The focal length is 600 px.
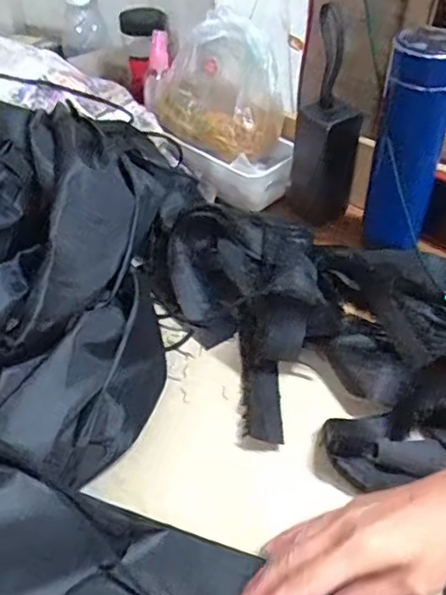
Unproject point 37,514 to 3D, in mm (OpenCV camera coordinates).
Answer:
(-119, 140, 397)

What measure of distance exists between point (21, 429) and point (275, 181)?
1.227 ft

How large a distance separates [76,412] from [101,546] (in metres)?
0.09

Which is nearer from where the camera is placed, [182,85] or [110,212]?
[110,212]

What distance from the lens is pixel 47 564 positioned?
1.314 ft

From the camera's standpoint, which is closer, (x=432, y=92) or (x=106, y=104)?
(x=432, y=92)

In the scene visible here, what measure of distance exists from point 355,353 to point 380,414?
5.4 cm

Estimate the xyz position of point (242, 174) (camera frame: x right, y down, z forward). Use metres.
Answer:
(0.022, -0.131, 0.638)

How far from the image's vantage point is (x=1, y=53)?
643 mm

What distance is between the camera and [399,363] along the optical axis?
0.49 m

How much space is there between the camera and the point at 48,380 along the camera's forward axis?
0.43 metres

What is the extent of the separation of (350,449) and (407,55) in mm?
322

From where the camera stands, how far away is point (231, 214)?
1.987ft

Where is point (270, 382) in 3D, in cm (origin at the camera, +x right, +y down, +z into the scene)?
(4.2, 7.3, 52.0)

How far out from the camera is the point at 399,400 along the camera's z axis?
18.70 inches

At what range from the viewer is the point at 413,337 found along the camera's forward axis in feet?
1.66

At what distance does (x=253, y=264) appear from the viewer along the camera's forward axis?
1.962 ft

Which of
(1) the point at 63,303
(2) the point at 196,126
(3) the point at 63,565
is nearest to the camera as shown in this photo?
(3) the point at 63,565

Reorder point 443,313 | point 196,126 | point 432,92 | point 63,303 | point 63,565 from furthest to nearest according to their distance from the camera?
1. point 196,126
2. point 443,313
3. point 432,92
4. point 63,303
5. point 63,565

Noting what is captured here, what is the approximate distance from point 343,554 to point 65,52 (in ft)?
2.33

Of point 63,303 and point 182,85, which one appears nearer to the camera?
point 63,303

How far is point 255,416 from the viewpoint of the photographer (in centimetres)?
49.0

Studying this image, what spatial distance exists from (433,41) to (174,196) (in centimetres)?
28.4
